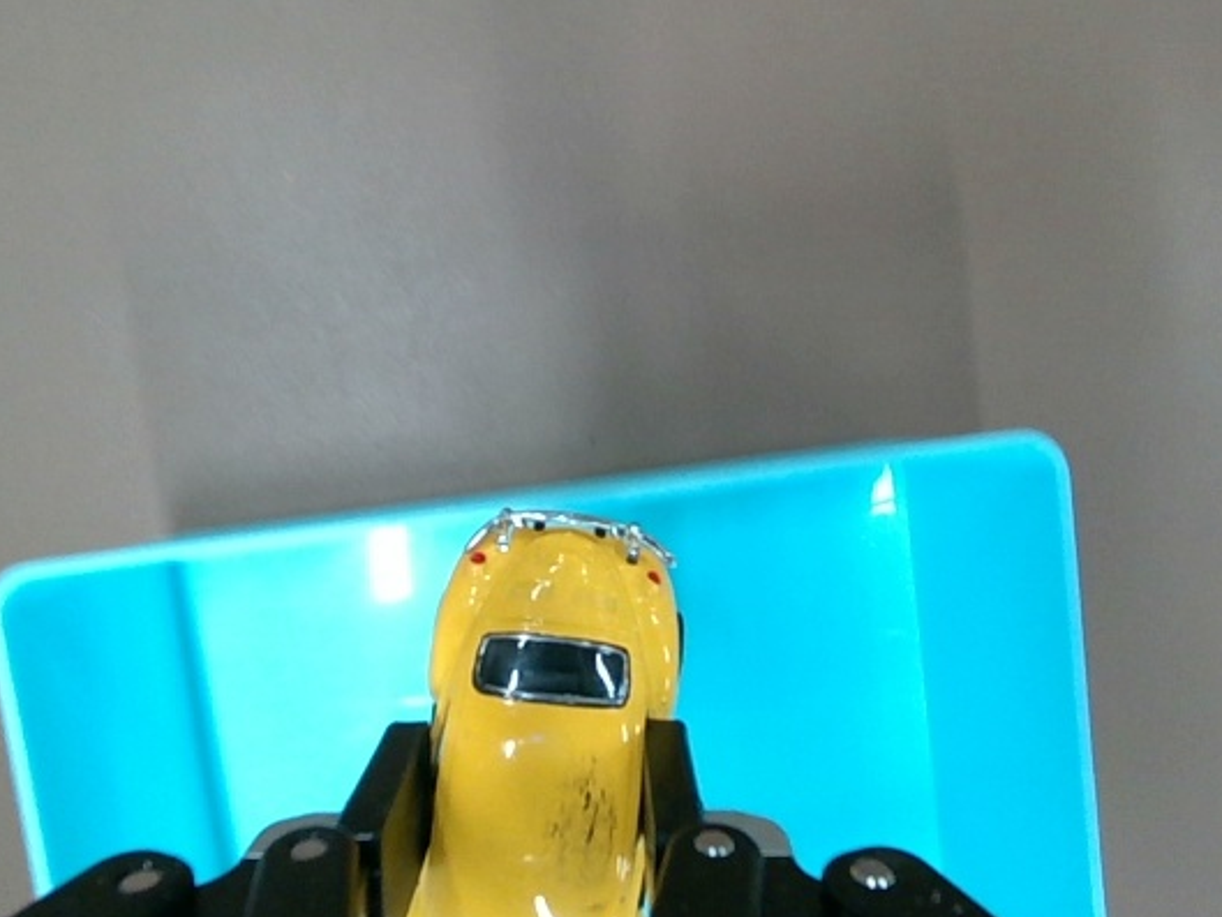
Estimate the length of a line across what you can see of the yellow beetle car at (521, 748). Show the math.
True size ≈ 3.4 cm
Endpoints: (433, 738), (644, 763)
Size in pixels = √((644 − 433)² + (763 − 738)²) = 212 px
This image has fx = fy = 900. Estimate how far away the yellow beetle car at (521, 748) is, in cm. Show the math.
Distance = focal length × true size / size in pixels = 900 × 3.4 / 212 = 14.4 cm
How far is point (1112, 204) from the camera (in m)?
0.352
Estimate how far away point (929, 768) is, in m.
0.359
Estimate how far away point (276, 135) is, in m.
0.332
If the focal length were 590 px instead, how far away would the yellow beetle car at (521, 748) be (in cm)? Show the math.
Distance = focal length × true size / size in pixels = 590 × 3.4 / 212 = 9.5 cm
